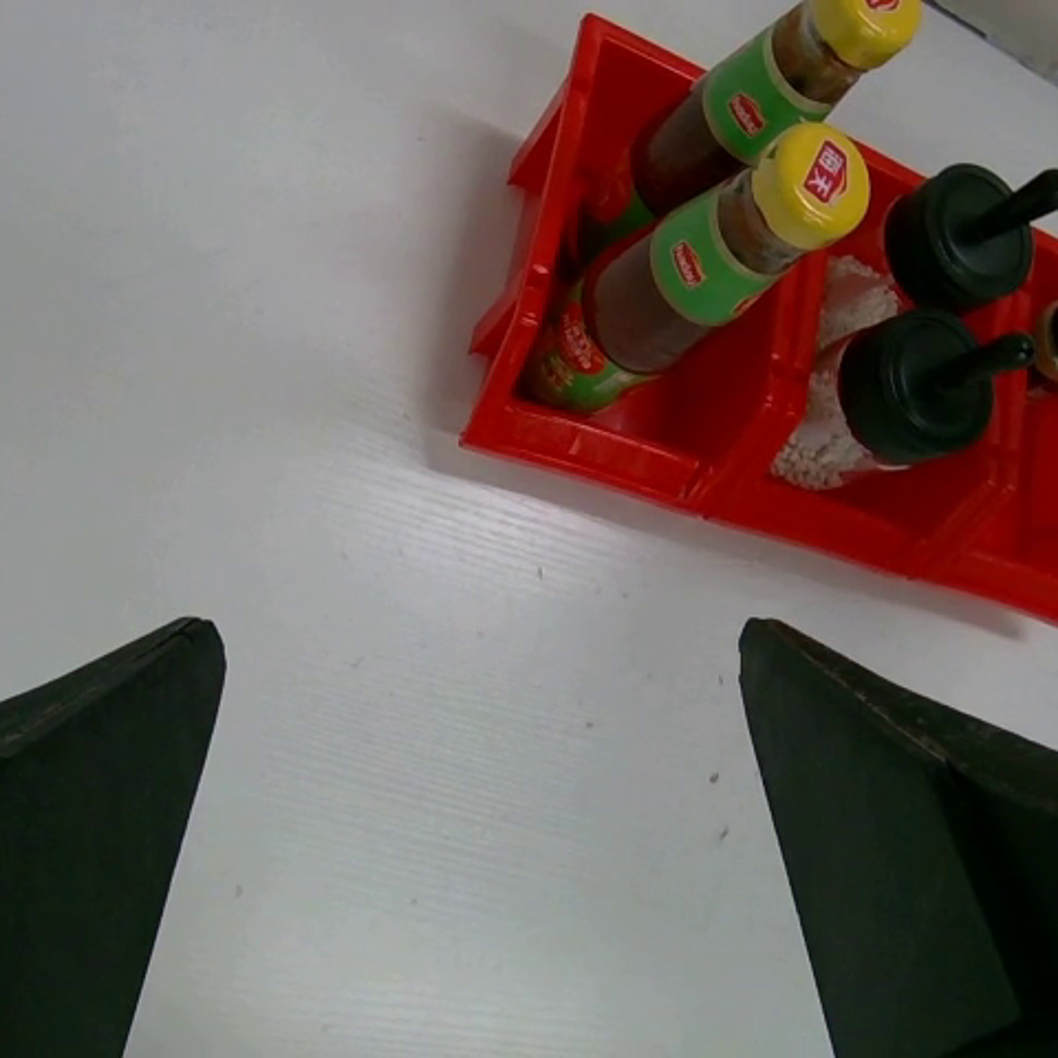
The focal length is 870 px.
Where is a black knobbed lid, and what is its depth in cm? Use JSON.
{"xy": [955, 232], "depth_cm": 36.4}
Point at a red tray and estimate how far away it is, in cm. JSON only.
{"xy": [1048, 519], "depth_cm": 48.8}
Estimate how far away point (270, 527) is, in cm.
35.6
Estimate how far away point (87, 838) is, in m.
0.10
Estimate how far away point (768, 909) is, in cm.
41.2
